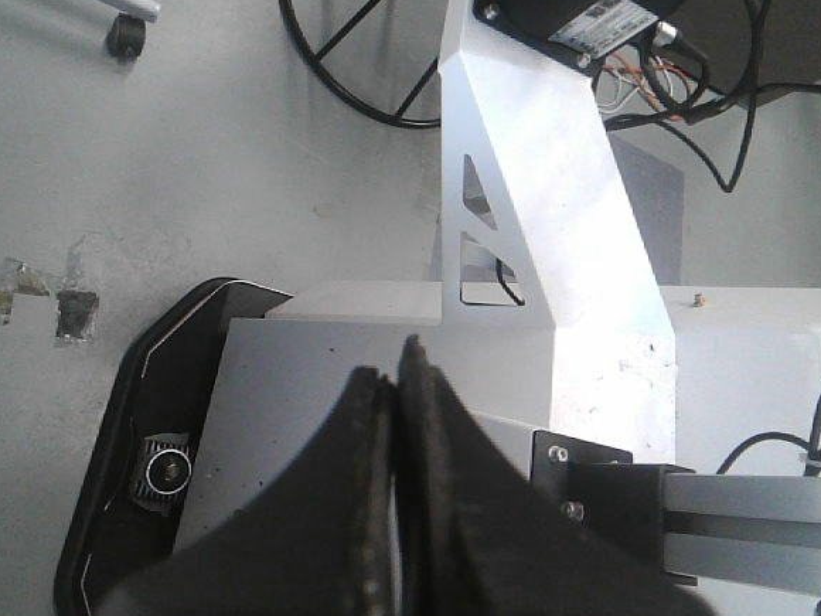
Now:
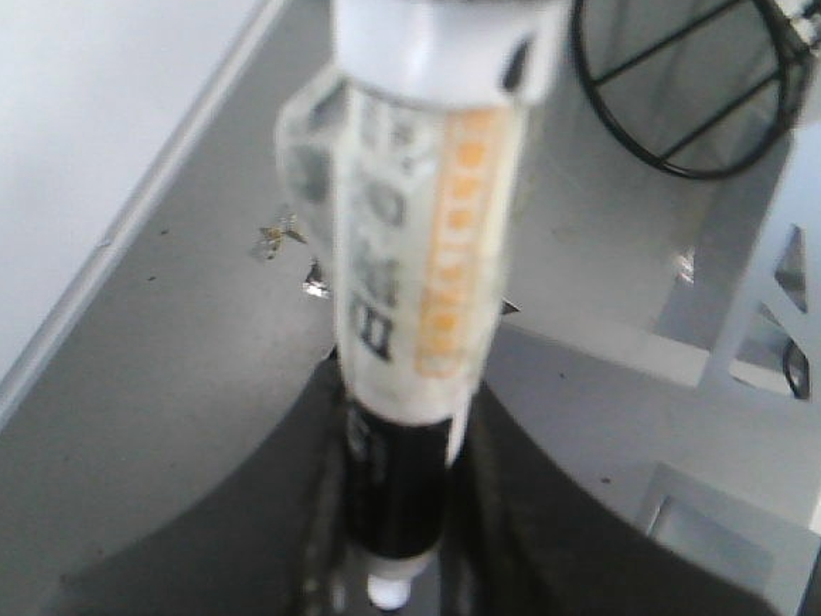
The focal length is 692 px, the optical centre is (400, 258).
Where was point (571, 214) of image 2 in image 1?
[326, 189]
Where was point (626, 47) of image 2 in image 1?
[334, 17]
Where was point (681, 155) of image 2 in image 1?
[412, 108]
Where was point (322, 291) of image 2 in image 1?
[78, 340]
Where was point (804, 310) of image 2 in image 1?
[495, 228]
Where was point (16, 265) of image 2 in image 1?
out of view
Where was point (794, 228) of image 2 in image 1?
[466, 157]
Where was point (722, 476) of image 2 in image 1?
[479, 398]
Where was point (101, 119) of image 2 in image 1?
out of view
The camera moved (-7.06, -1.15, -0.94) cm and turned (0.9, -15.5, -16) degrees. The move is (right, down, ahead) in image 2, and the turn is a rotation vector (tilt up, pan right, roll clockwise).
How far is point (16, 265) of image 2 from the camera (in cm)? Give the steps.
In image 1: out of view, so can't triangulate
Depth by eye ≈ 29.0 cm
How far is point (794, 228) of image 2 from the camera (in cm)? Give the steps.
In image 1: (466, 157)
Lens distortion: small
With the camera's turn undone = (466, 157) rotated by (-0.9, 15.5, 16) degrees = (689, 212)
Parallax in x = 689 − 794 = -105 px
Pixels from centre = 689 − 400 = 289 px
Depth = (focal length × move right − pixels from centre × move ahead) / parallax = (692 × (-7.06) − 289 × (-0.94)) / (-105) = (-4885.52 − (-271.66)) / (-105) = -4613.86 / (-105) = 43.9 cm
